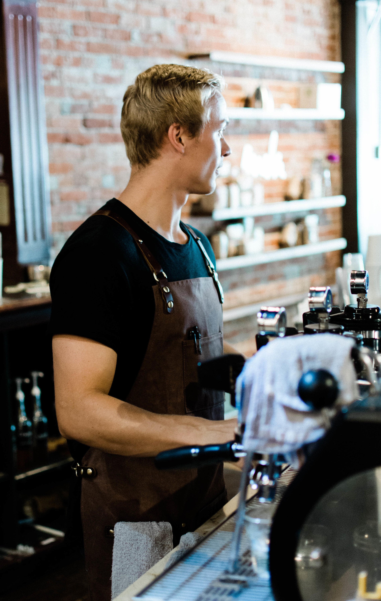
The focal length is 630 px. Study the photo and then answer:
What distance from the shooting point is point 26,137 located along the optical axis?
299cm

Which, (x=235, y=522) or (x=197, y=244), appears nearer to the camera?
(x=235, y=522)

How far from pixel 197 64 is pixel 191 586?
377 cm

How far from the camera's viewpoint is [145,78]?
153 centimetres

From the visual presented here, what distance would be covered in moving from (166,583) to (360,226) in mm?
5215

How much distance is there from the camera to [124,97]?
1.60 m

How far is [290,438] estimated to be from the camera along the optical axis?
76cm

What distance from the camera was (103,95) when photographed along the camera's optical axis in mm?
3490

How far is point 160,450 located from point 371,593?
49 cm

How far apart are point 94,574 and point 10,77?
2267 millimetres

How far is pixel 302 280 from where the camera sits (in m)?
5.32

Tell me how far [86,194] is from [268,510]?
276 cm

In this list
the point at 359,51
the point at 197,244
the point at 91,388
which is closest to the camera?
the point at 91,388

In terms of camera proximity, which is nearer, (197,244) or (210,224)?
(197,244)

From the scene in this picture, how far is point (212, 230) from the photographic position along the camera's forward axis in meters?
4.28

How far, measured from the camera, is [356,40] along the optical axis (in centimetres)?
560

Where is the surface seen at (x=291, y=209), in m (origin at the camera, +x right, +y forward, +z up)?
(0.74, 4.64, 0.67)

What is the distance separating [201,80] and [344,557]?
1116mm

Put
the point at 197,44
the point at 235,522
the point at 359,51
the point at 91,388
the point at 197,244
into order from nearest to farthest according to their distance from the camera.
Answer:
the point at 235,522 < the point at 91,388 < the point at 197,244 < the point at 197,44 < the point at 359,51

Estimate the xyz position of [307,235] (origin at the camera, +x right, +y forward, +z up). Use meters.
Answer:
(0.93, 5.02, 0.52)

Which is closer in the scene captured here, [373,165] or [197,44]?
[197,44]

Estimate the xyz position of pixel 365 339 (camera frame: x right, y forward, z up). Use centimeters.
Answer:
(32, 116, -7)

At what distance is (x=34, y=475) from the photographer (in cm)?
293
